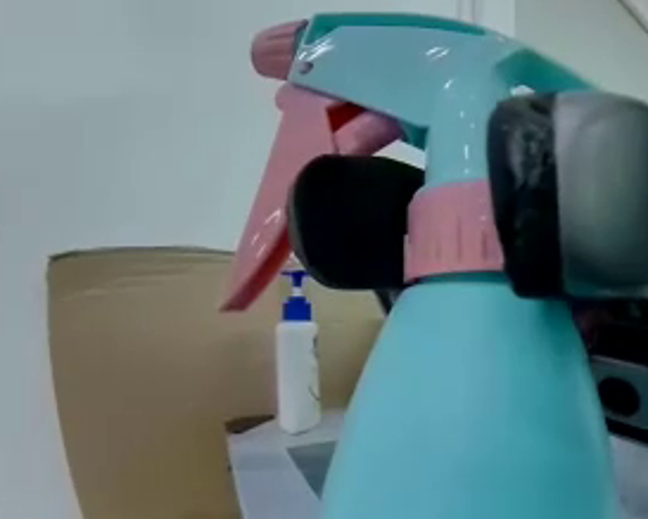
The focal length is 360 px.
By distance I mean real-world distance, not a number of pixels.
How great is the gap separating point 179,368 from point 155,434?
0.278ft

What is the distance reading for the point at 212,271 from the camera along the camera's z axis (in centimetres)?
46.4

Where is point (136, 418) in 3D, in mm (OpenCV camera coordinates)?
(-233, 170, 407)

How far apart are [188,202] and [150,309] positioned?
135 mm

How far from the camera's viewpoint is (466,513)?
0.158ft

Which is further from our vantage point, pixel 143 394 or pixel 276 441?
pixel 143 394

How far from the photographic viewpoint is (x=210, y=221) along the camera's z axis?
48.4 cm

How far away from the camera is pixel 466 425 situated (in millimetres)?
56

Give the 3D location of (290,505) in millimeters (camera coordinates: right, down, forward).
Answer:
(-33, 159, 209)

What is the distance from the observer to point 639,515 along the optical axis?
0.246 m

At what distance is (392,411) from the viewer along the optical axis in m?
0.067

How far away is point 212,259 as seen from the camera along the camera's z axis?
46.8 centimetres

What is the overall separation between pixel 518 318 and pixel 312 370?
331 mm

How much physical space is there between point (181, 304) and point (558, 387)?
446mm

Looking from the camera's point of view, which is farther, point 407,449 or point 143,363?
point 143,363

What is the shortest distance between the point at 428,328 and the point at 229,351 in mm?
413

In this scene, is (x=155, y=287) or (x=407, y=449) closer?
(x=407, y=449)

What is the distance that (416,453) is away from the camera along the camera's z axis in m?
0.058

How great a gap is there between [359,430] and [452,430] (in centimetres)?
2.3

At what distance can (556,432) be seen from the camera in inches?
2.05

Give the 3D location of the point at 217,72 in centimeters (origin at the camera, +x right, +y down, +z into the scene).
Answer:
(-15.2, -25.3, 51.0)
